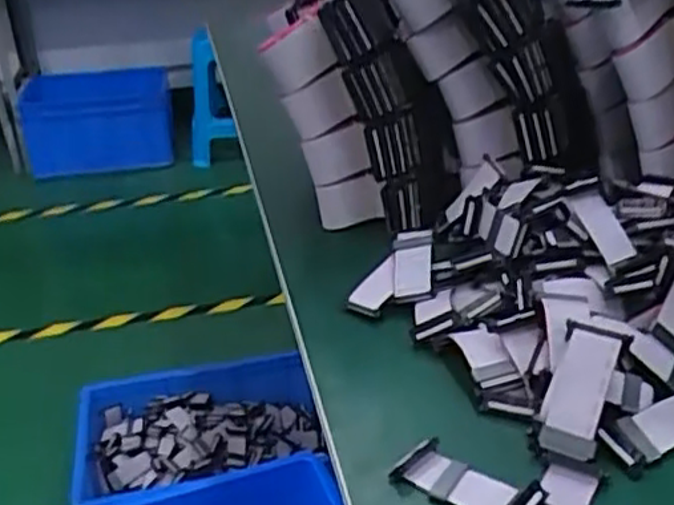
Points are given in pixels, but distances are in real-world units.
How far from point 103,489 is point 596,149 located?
3.721 feet

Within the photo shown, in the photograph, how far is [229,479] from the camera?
50.51 inches

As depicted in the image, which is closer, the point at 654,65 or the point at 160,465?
the point at 654,65

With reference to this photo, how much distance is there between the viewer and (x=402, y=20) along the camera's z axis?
0.812 metres

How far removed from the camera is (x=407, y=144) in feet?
2.723

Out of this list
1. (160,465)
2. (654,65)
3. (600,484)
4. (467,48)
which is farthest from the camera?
(160,465)

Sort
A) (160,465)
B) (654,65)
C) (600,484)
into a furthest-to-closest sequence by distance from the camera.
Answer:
(160,465)
(654,65)
(600,484)

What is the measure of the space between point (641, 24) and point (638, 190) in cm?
15.0

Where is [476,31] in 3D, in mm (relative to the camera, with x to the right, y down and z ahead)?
(131, -207, 779)

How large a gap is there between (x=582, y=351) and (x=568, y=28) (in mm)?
360

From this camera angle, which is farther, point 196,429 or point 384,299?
point 196,429

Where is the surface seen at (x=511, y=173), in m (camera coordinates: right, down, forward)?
(0.180, -0.082, 0.855)

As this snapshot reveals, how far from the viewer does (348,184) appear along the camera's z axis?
0.891m

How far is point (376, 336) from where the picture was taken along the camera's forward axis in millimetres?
727

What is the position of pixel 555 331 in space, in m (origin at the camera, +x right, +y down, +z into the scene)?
(0.160, 0.058, 0.604)

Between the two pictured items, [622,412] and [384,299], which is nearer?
[622,412]

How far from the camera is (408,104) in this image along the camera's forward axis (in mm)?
855

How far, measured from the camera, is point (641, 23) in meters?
0.713

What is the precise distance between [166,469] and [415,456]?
3.499 feet

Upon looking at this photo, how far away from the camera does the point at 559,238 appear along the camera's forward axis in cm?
70.1

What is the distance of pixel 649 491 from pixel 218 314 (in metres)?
2.025

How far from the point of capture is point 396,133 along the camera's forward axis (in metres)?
0.819

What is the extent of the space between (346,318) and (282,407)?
39.74 inches
